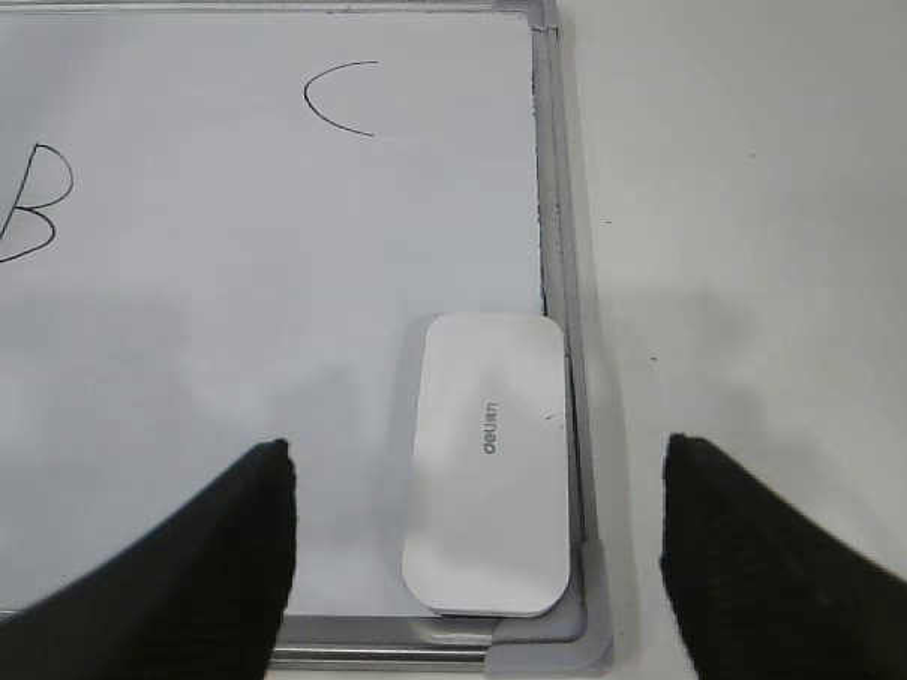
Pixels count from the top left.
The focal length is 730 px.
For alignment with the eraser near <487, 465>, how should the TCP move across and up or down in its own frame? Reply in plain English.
The alignment correction needed for the eraser near <487, 465> in the end effector's frame is 0.007 meters right and 0.089 meters down.

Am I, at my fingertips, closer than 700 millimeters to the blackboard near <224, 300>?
yep

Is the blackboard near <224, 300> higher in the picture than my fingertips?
Yep.

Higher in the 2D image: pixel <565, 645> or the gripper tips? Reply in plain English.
In the 2D image, the gripper tips appear higher than pixel <565, 645>.

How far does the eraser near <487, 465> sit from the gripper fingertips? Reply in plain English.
From the end effector fingertips to the eraser near <487, 465> it is 0.162 meters.

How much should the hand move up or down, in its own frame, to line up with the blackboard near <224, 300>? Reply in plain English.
For the arm to point straight at the blackboard near <224, 300>, its up/down shift in the tool frame is 0.064 meters down.

